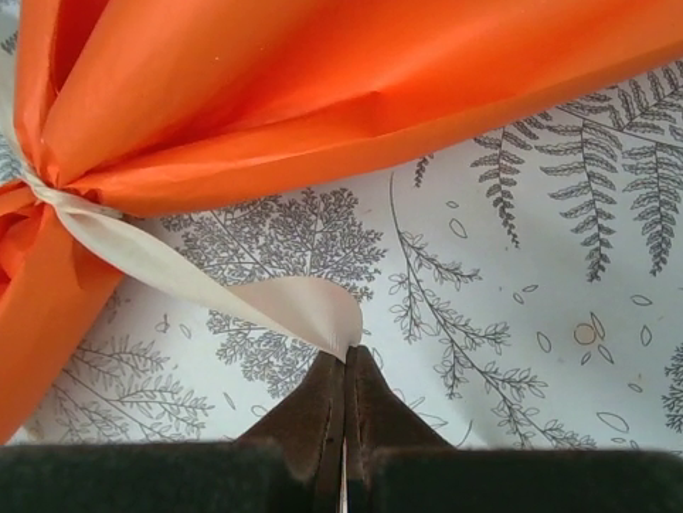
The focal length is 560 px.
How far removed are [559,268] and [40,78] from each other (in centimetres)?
20.0

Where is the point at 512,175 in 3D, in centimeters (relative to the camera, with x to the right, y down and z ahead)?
(6.2, -2.9, 20.2)

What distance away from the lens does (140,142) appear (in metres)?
0.203

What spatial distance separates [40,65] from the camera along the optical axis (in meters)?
0.206

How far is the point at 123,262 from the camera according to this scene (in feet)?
0.634

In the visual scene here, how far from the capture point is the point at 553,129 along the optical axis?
19.8 centimetres

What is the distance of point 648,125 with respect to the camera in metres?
0.188

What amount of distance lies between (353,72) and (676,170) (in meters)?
0.115

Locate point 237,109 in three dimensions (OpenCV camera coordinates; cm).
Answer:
(-3.8, -5.3, 20.7)

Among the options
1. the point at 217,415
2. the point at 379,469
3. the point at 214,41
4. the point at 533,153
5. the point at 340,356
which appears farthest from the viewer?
the point at 217,415

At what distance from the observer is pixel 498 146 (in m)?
0.204

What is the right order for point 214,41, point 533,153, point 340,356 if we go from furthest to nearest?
point 533,153 → point 214,41 → point 340,356

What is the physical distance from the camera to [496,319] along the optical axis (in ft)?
0.667

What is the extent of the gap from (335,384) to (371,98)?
0.122 metres

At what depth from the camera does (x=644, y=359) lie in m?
0.187

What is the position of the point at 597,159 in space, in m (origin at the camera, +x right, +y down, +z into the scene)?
(0.089, -0.034, 0.193)

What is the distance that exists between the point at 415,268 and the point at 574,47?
0.303 ft

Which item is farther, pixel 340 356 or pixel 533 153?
pixel 533 153

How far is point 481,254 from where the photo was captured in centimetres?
20.5

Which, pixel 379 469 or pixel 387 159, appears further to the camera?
pixel 387 159

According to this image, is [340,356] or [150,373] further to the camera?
[150,373]

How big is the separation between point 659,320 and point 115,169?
200 millimetres

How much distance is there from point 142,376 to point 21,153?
4.18 inches
